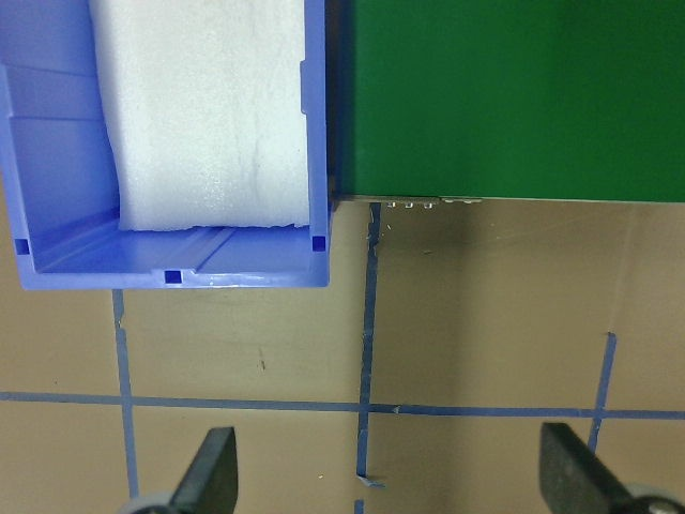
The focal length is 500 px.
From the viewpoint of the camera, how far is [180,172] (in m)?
0.405

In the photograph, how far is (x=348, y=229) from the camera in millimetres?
456

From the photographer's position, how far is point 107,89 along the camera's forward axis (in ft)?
1.266

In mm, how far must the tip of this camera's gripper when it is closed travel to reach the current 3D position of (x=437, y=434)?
383

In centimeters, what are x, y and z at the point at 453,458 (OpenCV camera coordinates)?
(11.3, 21.0, 52.1)

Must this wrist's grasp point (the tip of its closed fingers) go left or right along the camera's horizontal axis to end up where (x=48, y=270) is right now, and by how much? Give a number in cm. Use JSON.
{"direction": "left", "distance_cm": 20.6}

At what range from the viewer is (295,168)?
40.6 cm

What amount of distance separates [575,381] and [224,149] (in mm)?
403

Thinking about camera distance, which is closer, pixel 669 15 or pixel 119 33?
pixel 669 15

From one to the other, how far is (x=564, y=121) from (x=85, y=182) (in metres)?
0.358

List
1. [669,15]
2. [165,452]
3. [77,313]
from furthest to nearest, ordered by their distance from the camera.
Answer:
[165,452]
[77,313]
[669,15]

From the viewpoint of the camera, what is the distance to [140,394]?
0.500 meters

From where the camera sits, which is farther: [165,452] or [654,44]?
[165,452]

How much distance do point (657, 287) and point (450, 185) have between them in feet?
0.844

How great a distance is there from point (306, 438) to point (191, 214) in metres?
0.260

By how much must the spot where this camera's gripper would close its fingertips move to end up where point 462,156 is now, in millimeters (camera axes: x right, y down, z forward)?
(74, -132, 204)

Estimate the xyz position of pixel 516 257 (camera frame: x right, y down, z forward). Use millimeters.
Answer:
(160, -1, 464)

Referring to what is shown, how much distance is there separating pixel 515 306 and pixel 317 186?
0.261 m

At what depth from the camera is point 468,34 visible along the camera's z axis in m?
0.344

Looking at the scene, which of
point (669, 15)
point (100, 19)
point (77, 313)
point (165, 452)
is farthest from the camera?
point (165, 452)

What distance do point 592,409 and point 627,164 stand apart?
10.55 inches

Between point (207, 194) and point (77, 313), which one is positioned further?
point (77, 313)

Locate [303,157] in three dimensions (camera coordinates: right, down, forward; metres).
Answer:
(-0.034, -0.082, 0.404)

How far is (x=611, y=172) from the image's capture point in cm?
36.9

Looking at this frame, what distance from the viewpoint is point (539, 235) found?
0.458 metres

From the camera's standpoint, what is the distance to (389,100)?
0.355 meters

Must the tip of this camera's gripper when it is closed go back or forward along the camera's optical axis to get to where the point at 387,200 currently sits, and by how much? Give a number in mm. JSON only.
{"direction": "forward", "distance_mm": 210}
